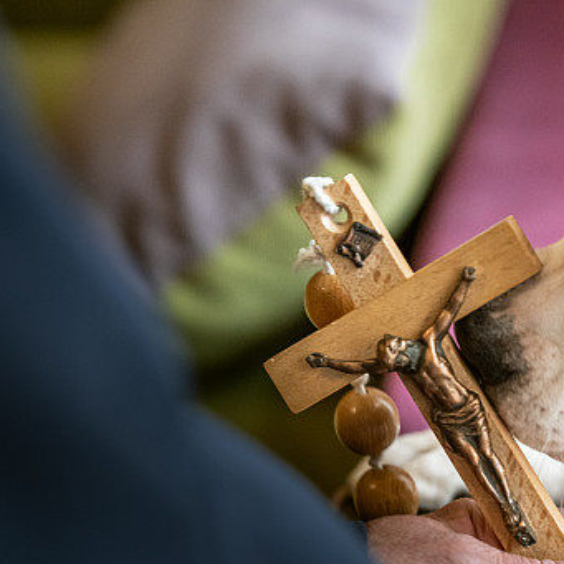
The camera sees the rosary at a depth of 42.3 cm.
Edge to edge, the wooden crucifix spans 7.3 cm.
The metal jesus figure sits 42.4 cm from the camera.
